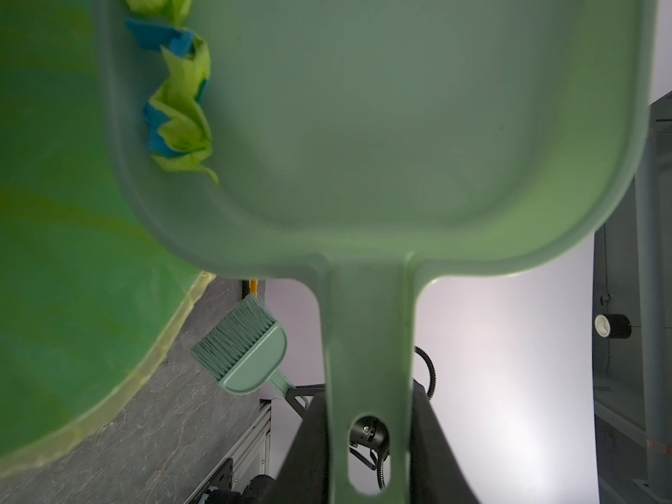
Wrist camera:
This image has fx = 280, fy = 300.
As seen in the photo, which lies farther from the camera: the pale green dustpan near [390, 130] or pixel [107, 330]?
pixel [107, 330]
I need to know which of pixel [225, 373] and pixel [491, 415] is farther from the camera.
pixel [491, 415]
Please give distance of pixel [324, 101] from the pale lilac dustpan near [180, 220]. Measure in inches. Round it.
not in this picture
